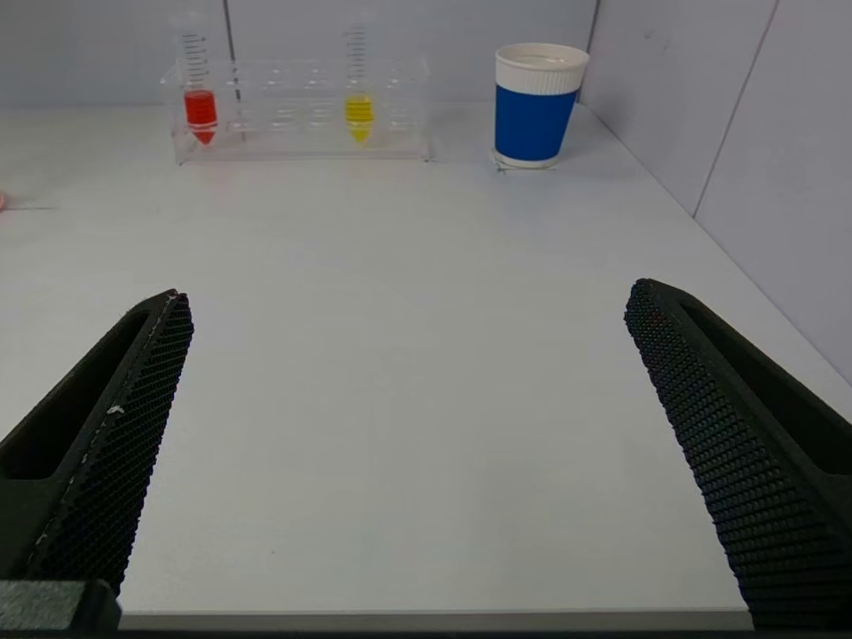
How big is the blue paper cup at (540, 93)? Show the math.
Real span ≈ 11.2 cm
Opposite edges: (539, 167), (542, 43)
Span in the image = sqrt((542 - 539)^2 + (167 - 43)^2) = 124 px
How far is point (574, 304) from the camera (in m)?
0.356
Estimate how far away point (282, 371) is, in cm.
31.1
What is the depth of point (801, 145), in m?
0.332
